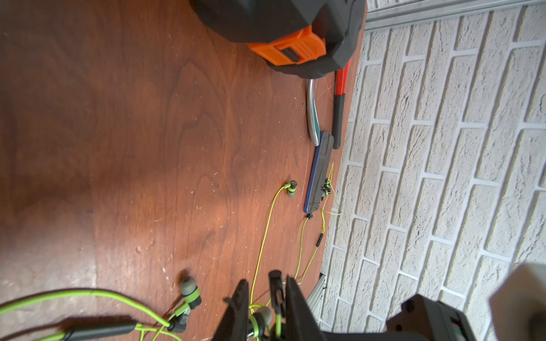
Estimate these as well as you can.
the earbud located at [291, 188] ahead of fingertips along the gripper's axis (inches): 7
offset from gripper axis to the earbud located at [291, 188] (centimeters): 3 right / 5 down
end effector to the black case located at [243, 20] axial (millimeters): 61
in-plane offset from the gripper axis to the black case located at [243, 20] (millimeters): 13 left / 111 up
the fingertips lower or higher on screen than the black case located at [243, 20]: lower
